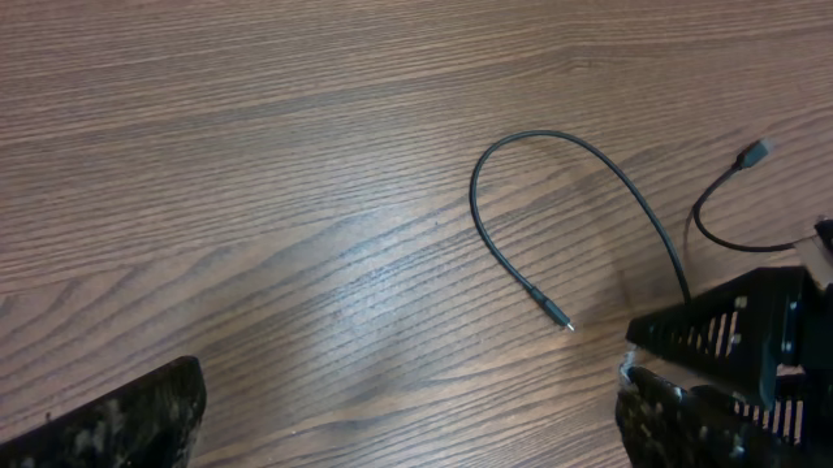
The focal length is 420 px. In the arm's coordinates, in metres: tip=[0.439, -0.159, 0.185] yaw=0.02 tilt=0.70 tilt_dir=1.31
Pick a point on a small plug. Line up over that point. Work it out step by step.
Small plug: at (756, 151)
Going straight down, the gripper lands at: (350, 345)
Offset right in the image ≈ 0.353 m
Offset up in the image ≈ 0.168 m
Image right, in the arm's axes = (cos(yaw), sin(yaw)) = (cos(0.02), sin(0.02)) = (1.000, 0.020)
Image up, in the arm's axes = (-sin(yaw), cos(yaw)) = (-0.020, 1.000)
Move = offset right × image right + offset up × image up = 0.353 × (1.000, 0.020) + 0.168 × (-0.020, 1.000) = (0.350, 0.175) m
Target = tip + move = (0.439, -0.159) + (0.350, 0.175) = (0.789, 0.016) m
Distance to move = √(0.350² + 0.175²) = 0.391 m
Lined up before the move (within 0.02 m)? 0.391 ≥ 0.02, so no
